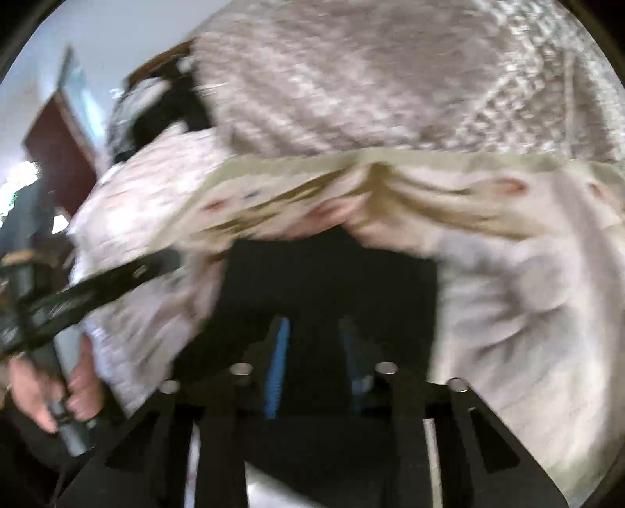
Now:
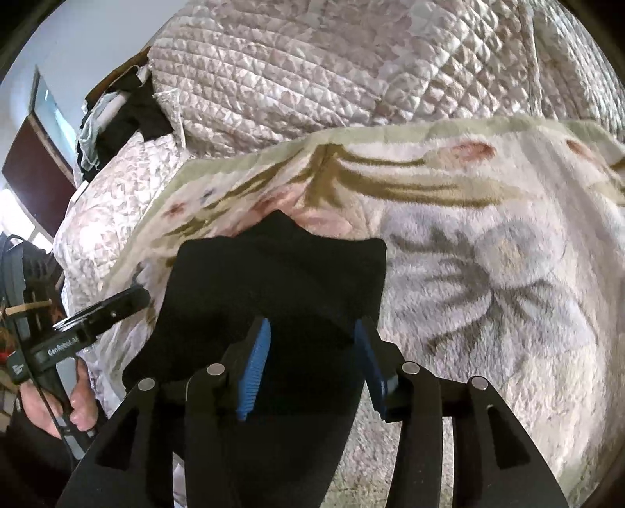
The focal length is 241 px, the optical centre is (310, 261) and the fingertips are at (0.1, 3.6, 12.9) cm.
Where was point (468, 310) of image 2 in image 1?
[505, 327]
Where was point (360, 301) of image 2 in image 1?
[415, 315]
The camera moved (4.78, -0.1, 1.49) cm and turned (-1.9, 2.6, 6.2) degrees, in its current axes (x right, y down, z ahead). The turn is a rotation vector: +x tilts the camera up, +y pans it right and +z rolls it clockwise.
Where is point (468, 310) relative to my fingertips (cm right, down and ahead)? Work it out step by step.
Match in image 1: (505, 327)
Lens distortion: too large to triangulate
Depth by eye ≈ 13.0 cm
Right of the camera ≈ 10.3 cm
Down from the camera ≈ 3.2 cm
From the fingertips = (right, down, depth) - fingertips = (10.3, 3.2, 13.0) - (0.1, 3.6, 12.9) = (10.2, -0.4, 0.1) cm
Between the fingers? no
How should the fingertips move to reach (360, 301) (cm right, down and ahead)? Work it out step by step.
Match in image 1: (415, 315)
Lens distortion: too large to triangulate
Depth by eye ≈ 15.2 cm
Right of the camera ≈ 3.3 cm
Down from the camera ≈ 2.6 cm
From the fingertips = (right, down, depth) - fingertips = (3.3, 2.6, 15.2) - (0.1, 3.6, 12.9) = (3.2, -1.0, 2.3) cm
Between the fingers? no
